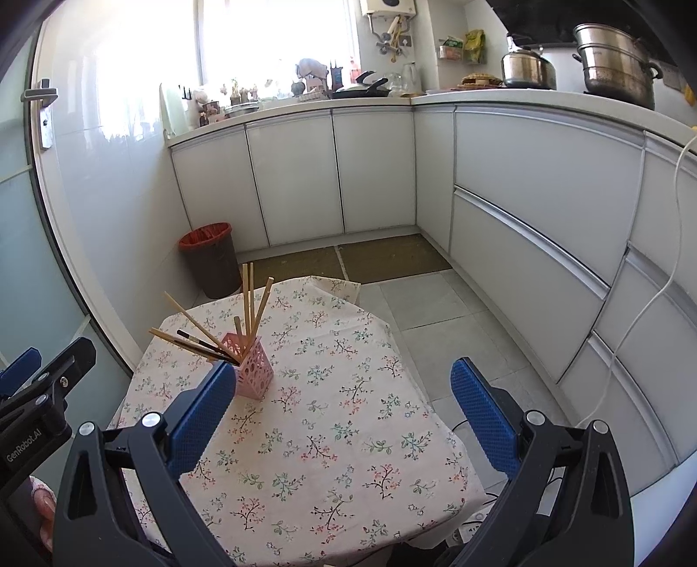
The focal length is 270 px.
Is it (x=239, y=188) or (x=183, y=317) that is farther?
(x=239, y=188)

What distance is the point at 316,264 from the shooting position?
1.335 meters

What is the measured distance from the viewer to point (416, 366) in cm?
78.5

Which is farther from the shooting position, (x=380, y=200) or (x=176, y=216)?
(x=380, y=200)

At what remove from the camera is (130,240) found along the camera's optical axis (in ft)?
2.321

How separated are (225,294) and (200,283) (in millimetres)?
139

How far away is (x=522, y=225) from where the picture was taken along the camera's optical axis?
2.023 feet

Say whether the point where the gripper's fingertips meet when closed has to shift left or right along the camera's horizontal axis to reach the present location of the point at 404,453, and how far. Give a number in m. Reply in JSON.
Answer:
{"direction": "right", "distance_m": 0.089}

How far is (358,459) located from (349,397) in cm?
11.7

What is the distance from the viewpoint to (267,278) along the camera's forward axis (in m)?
1.275

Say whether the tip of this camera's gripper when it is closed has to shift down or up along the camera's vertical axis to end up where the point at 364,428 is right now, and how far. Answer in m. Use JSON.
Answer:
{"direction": "down", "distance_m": 0.184}

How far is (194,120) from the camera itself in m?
1.214

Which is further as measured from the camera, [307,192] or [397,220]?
[397,220]

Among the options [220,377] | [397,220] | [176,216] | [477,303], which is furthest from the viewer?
[397,220]

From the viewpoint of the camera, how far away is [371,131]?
1.119m

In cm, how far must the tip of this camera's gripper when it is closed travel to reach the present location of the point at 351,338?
42.8

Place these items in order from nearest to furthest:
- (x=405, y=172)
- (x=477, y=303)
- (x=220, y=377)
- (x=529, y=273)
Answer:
(x=220, y=377), (x=529, y=273), (x=477, y=303), (x=405, y=172)

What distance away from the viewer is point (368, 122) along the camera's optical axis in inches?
42.95

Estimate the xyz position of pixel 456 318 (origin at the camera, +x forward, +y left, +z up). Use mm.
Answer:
(933, -416, -111)

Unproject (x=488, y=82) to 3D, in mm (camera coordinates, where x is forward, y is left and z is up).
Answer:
(885, -713, 1017)

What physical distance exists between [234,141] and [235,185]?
21.9 cm

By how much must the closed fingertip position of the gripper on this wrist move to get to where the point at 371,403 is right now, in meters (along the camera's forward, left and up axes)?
(0.293, -0.045, -0.156)

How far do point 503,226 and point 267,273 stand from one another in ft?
3.519

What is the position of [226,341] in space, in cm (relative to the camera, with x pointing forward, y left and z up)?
(45.1, 21.4, -9.6)

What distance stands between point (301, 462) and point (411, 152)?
4.398ft

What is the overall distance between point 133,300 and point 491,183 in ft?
4.042

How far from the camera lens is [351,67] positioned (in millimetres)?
1339
